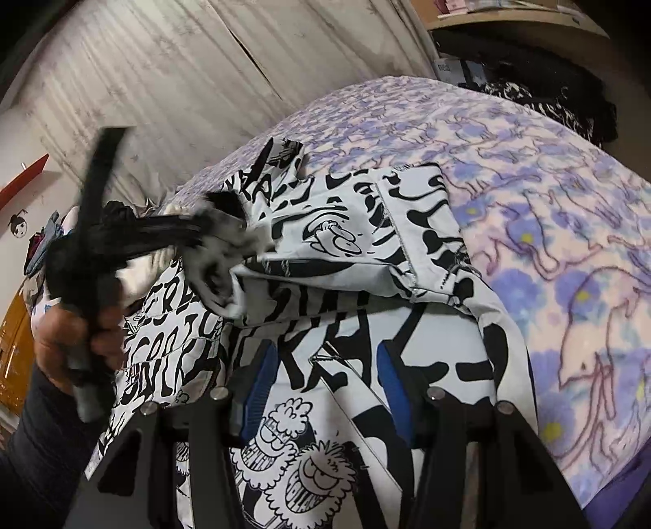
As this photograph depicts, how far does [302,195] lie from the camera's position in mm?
414

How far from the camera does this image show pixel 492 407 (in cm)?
6.4

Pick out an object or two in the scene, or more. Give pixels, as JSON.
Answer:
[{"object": "curtain", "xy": [163, 81]}, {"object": "purple flowered blanket", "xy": [549, 228]}, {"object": "black-and-white printed garment", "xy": [350, 261]}]

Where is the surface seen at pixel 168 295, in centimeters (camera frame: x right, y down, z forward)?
(-31.5, 3.1, 42.6)

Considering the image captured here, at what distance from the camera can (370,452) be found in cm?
11.5

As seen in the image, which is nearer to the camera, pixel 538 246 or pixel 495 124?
pixel 538 246

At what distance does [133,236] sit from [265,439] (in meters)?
0.166

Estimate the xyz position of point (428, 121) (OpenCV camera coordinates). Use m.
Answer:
(0.212, -0.331, 0.410)

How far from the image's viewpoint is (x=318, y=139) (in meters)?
0.595

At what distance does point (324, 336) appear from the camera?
0.696ft

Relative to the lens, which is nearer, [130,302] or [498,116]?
[498,116]

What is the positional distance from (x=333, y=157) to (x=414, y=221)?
0.316 meters

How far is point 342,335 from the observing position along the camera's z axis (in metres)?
0.204

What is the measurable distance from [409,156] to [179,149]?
1.448 meters

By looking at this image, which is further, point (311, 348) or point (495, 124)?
point (495, 124)

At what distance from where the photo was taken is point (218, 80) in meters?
0.924

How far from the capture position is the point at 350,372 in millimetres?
171

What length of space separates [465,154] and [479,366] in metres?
0.311
